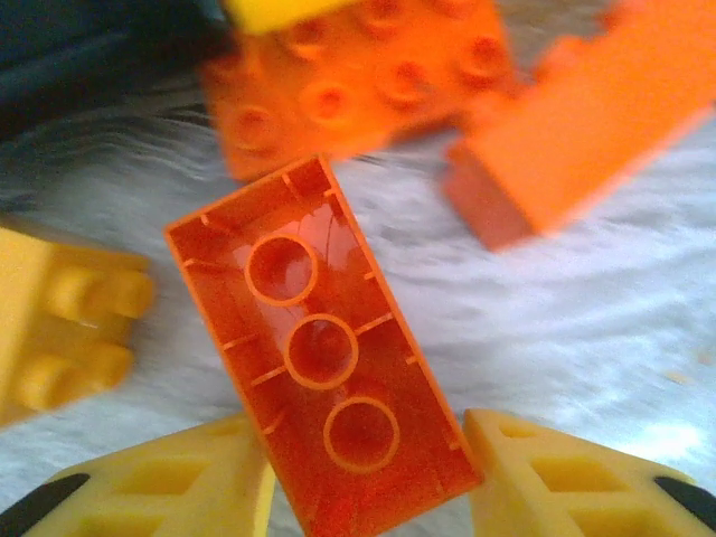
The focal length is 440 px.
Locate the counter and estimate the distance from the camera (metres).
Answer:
[581, 326], 0.097 metres

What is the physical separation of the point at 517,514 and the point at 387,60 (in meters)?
0.084

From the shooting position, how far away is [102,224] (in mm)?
101

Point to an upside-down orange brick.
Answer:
[319, 358]

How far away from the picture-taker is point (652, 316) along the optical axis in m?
0.096

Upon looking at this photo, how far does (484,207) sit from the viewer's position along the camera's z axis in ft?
0.269

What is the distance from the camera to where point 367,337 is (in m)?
0.075

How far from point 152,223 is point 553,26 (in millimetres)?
103

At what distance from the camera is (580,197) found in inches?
2.65

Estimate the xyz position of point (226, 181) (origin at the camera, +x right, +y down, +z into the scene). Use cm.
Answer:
(-3.1, -2.0, 10.0)

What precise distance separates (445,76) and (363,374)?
61mm

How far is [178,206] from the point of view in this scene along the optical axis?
10.0 centimetres

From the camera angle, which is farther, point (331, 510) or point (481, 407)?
point (481, 407)

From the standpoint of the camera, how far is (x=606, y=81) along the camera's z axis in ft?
0.222

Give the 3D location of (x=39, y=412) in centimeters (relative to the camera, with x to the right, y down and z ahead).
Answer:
(-5.7, 2.5, 7.6)

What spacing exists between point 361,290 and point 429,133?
0.043 metres

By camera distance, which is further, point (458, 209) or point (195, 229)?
point (458, 209)

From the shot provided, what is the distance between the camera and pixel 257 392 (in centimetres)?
7.4
